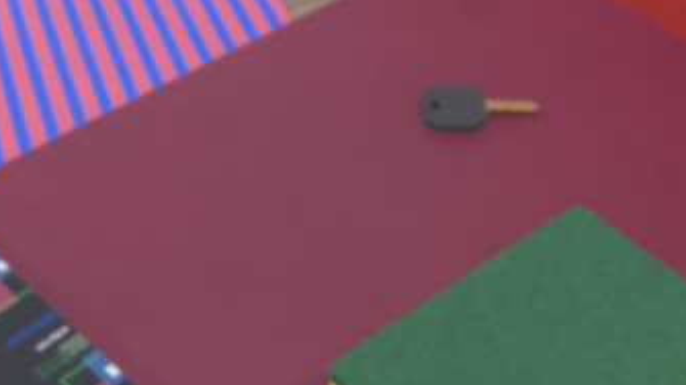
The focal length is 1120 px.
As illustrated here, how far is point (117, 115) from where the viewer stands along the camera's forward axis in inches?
16.59

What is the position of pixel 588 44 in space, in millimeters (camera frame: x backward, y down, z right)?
(-453, -59, 98)

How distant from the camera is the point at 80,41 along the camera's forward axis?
45.6cm

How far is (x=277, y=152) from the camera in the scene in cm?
40.6

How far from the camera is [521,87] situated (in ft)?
1.422

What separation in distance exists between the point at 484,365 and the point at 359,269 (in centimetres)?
8.1

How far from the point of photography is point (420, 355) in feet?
0.971

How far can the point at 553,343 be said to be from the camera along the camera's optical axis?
0.299 m

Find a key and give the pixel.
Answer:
(465, 109)

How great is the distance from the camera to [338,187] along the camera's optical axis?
0.393m

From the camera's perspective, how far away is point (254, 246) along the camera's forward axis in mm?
373

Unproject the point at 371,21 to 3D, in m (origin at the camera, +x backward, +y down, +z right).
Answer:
(-0.464, -0.071, 0.012)
